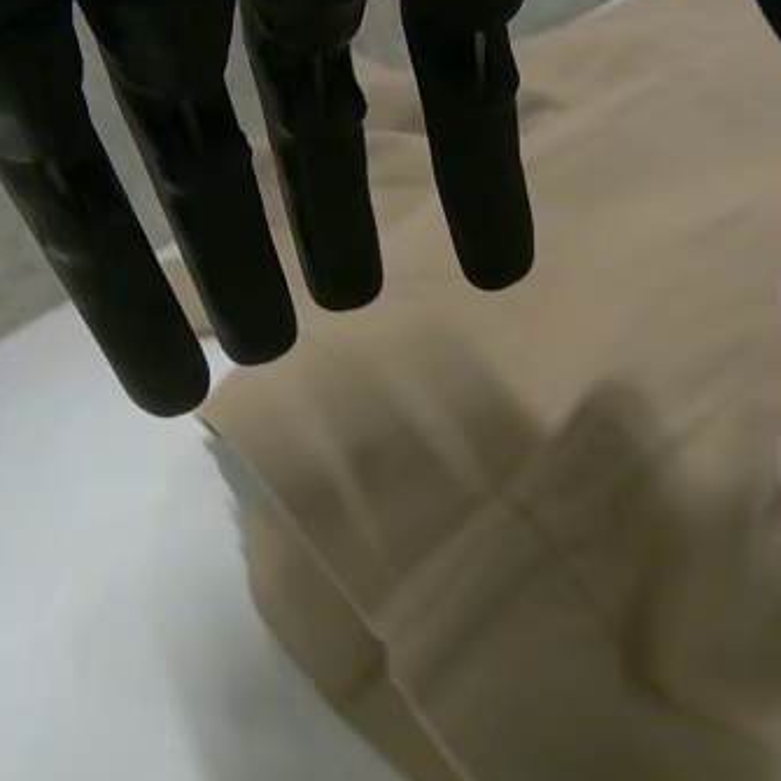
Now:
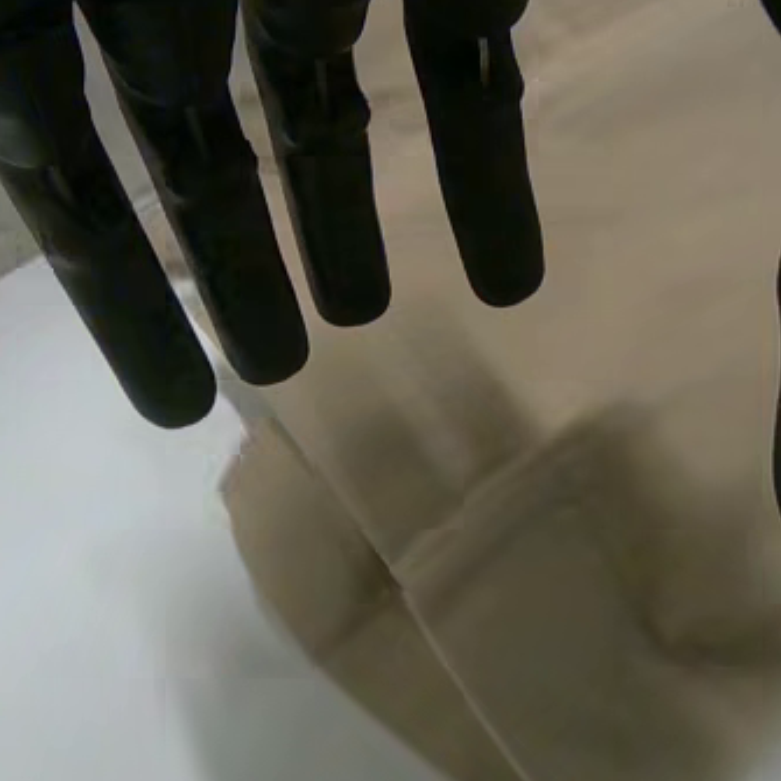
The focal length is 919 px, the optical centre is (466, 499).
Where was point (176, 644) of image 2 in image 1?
[194, 691]
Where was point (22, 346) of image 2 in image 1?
[50, 386]
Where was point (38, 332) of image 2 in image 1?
[67, 372]
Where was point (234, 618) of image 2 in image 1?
[255, 664]
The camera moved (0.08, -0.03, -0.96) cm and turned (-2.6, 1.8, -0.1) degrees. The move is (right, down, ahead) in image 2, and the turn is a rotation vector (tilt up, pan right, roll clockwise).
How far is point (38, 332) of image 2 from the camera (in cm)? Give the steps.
Match in image 1: (67, 372)
Lens distortion: small
Without the rotation = (67, 372) rotated by (2.6, -1.8, 0.1) degrees = (29, 326)
Shift in x = 29 − 38 = -9 px, too small to triangulate
Estimated depth ≈ 46.4 cm
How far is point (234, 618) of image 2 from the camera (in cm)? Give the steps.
Match in image 1: (255, 664)
Lens distortion: small
Without the rotation = (255, 664) rotated by (2.6, -1.8, 0.1) degrees = (226, 622)
Shift in x = 226 − 234 = -8 px, too small to triangulate
Estimated depth ≈ 21.6 cm
